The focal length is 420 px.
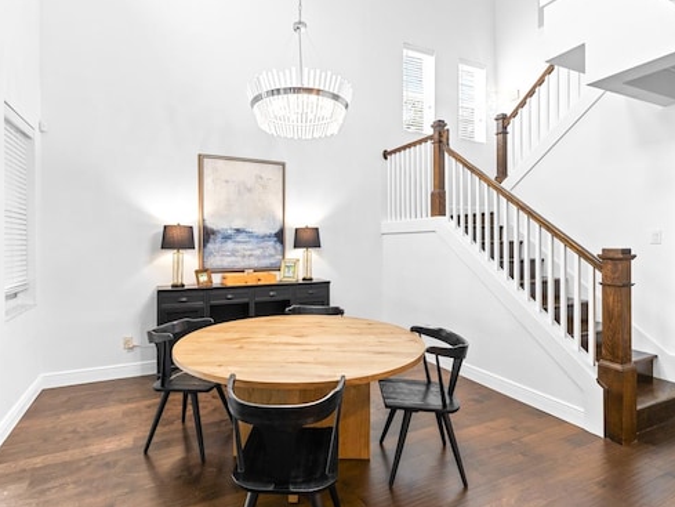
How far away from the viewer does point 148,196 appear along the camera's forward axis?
423cm

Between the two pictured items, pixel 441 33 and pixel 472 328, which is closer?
pixel 472 328

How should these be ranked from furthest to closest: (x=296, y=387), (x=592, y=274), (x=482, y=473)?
(x=592, y=274) → (x=482, y=473) → (x=296, y=387)

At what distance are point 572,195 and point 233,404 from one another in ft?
13.6

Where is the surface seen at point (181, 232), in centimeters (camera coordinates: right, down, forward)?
(-154, -21, 406)

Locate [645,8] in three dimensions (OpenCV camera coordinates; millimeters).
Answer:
(1915, -1526, 2622)

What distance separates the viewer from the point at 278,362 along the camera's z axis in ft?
6.73

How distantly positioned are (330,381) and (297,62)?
4.35 metres

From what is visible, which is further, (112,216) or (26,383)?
(112,216)

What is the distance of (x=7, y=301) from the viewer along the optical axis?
326 cm

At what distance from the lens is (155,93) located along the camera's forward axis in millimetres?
4258

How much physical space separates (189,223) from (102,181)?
91cm

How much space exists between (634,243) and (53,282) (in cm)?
534

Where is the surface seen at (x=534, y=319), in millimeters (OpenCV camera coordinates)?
(1595, 533, 3464)

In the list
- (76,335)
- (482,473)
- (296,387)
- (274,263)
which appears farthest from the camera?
(274,263)

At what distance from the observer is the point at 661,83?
327cm

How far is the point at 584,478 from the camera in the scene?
245 centimetres

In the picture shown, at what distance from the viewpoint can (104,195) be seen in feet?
13.2

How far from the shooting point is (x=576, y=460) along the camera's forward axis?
2652mm

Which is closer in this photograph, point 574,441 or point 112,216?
point 574,441

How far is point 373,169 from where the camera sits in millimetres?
5473

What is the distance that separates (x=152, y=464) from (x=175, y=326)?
2.77ft

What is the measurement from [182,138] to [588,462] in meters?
4.40
